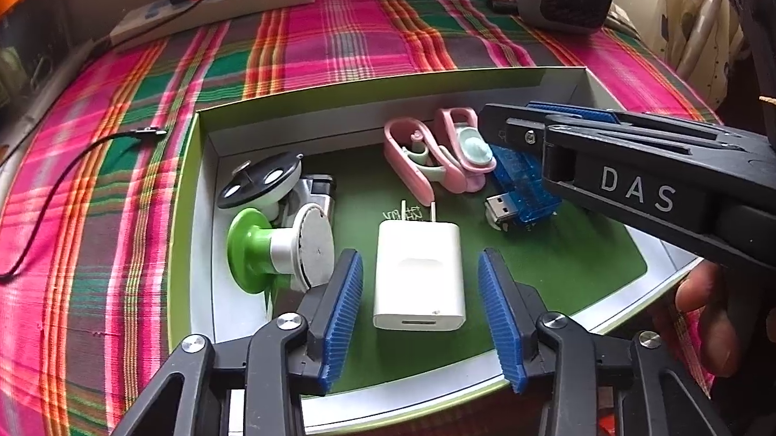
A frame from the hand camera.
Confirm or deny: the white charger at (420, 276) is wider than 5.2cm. No
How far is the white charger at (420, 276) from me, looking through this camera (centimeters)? From the viewpoint of this photo, the white charger at (420, 276) is 11.5cm away.
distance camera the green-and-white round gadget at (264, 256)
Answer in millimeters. The z-distance from the camera to the green-and-white round gadget at (264, 256) is 105mm.
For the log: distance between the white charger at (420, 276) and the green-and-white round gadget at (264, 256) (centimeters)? From the white charger at (420, 276) to the green-and-white round gadget at (264, 256) it is 5.6cm.
